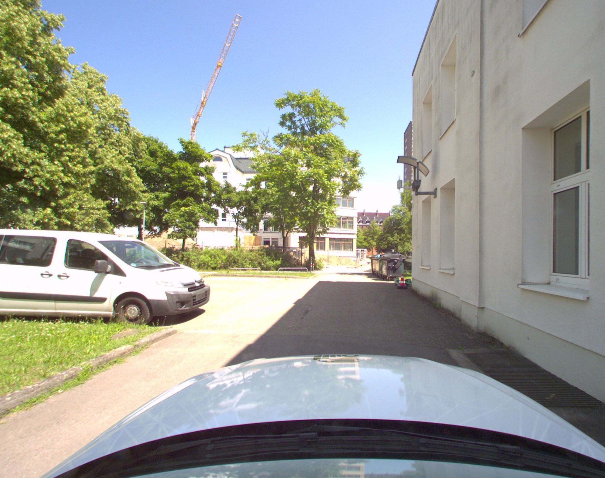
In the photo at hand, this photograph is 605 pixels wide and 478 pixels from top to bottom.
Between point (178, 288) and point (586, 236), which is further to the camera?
point (178, 288)

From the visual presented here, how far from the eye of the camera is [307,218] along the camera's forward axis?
2157 cm

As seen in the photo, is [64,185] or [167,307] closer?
[167,307]

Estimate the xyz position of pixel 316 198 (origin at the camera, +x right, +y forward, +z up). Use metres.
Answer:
(1.21, 21.21, 2.99)

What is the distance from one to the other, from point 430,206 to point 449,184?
4.23 feet

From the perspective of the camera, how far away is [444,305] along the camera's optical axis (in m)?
6.95

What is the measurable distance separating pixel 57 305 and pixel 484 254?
8261 mm

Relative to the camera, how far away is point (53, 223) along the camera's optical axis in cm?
1269

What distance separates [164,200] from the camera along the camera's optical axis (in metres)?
22.8

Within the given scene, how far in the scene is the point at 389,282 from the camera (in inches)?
526

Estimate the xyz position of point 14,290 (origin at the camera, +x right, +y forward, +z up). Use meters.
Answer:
(-5.51, 6.08, -0.99)

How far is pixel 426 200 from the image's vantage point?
933 centimetres

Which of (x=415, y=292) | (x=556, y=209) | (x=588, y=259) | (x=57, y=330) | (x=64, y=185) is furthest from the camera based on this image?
(x=64, y=185)

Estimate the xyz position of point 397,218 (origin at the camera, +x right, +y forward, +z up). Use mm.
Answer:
(20848, 59020, 4434)

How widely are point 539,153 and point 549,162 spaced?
7.1 inches

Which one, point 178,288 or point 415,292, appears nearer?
point 178,288

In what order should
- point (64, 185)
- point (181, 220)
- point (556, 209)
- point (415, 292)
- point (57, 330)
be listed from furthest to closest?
point (181, 220) → point (64, 185) → point (415, 292) → point (57, 330) → point (556, 209)

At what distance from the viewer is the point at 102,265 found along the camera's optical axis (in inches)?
230

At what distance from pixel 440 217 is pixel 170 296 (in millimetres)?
6878

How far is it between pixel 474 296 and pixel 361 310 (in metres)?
2.74

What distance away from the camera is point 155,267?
6.31 metres

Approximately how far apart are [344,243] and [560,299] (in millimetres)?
51148

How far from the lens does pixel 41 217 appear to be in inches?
481
